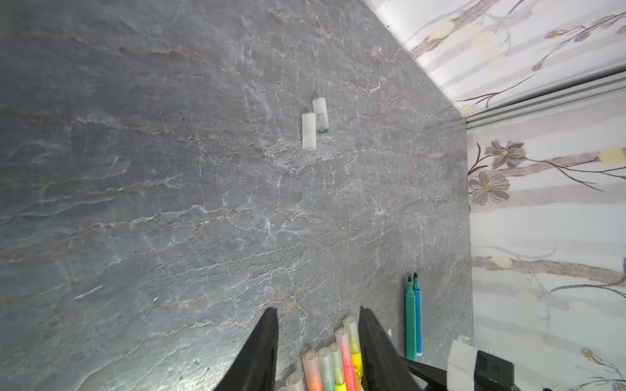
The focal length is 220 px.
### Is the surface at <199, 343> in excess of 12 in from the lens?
No.

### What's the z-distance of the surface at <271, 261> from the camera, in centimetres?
20.9 cm from the camera.

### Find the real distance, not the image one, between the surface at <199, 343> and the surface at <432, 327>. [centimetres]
It's about 42.4 cm.

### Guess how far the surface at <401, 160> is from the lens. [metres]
Close to 0.388 m.

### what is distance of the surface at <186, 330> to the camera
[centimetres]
It's roughly 16.0 cm from the lens.

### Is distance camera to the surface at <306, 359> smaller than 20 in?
Yes.

